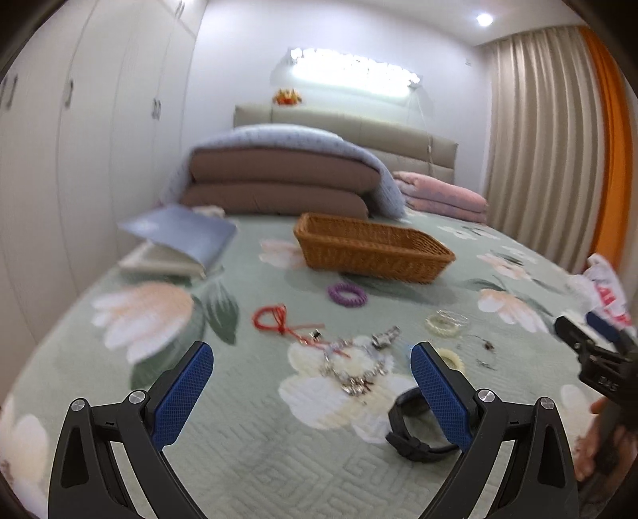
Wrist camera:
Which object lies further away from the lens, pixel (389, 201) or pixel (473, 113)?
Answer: pixel (473, 113)
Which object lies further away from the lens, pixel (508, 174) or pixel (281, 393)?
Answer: pixel (508, 174)
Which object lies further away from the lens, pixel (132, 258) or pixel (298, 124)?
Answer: pixel (298, 124)
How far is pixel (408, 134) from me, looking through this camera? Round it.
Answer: 5 ft
